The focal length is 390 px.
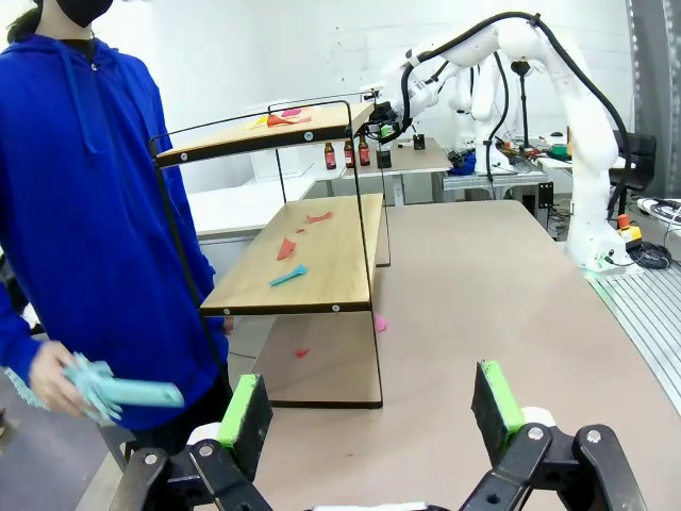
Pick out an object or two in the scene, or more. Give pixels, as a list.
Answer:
- person [84,192]
- teal duster [116,391]

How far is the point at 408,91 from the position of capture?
1019 mm

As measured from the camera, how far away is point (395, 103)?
1.031 m

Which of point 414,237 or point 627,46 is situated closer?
point 414,237

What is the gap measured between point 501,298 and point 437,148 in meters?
2.104

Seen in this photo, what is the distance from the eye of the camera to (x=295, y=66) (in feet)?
9.679

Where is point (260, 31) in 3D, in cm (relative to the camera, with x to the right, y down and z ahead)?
(-69.0, -192.5, 278.8)

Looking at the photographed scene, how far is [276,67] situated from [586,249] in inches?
113.10

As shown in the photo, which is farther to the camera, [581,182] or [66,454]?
[66,454]

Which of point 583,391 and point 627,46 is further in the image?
point 627,46

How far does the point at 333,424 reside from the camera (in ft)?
1.474

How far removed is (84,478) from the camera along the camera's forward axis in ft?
4.033

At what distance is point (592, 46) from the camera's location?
2.582 m

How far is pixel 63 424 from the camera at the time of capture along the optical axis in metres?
1.526

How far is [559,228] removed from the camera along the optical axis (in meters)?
2.894

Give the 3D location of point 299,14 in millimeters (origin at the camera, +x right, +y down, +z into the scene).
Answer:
(-354, -2030, 2714)

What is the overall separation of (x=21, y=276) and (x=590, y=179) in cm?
118.5

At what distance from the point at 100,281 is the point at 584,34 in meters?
3.856
